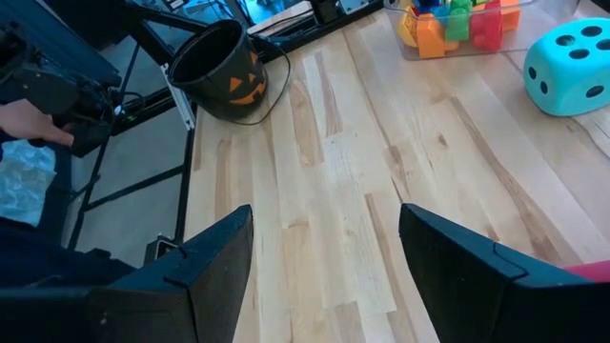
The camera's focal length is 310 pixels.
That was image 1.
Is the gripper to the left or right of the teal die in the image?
left
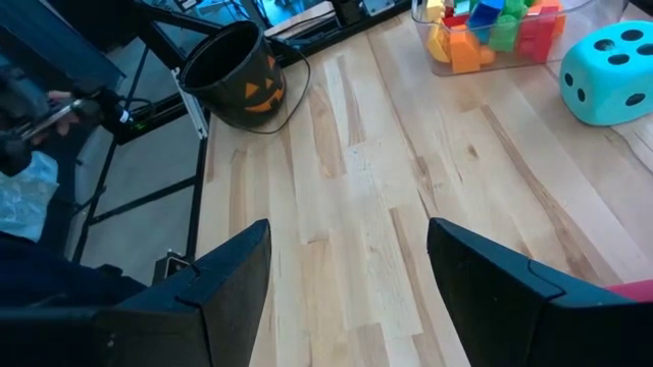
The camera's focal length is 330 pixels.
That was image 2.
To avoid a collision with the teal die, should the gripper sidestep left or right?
left
